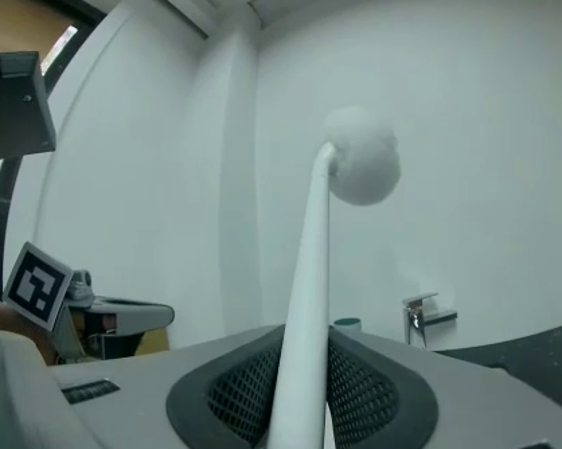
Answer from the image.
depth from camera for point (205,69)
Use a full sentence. The estimated depth of point (205,69) from the camera is 40.6 inches.
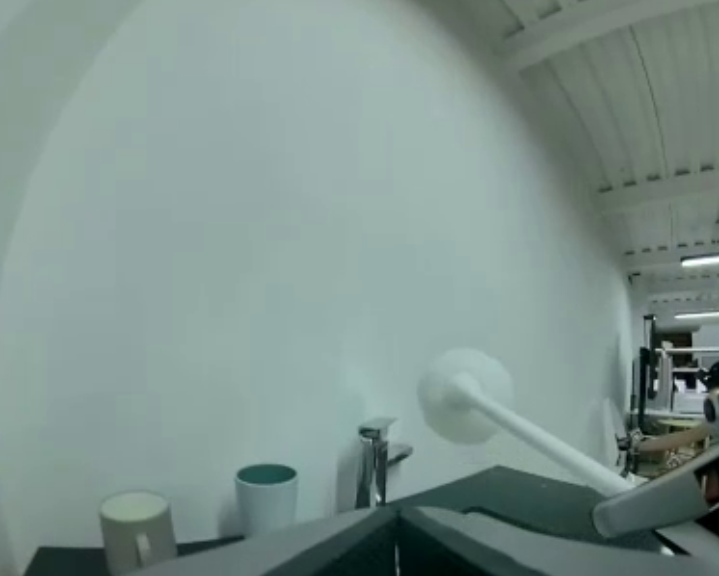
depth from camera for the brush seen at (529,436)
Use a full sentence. The estimated depth of the brush seen at (529,436) from the camera is 7.6 inches.
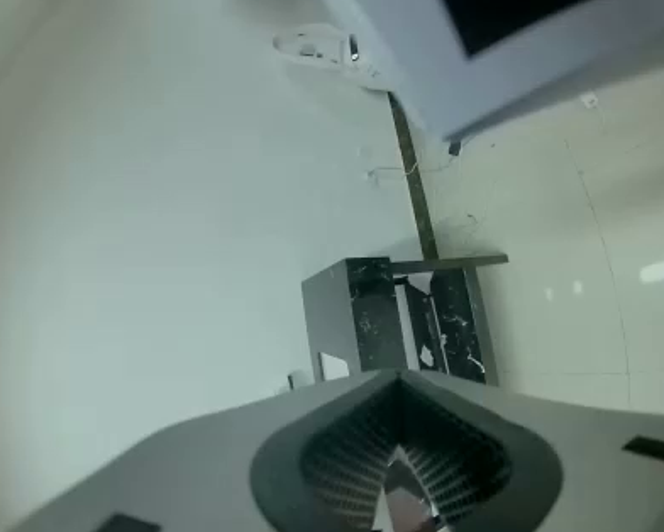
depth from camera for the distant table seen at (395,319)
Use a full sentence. The estimated depth of the distant table seen at (395,319) from the camera is 34.2 inches.
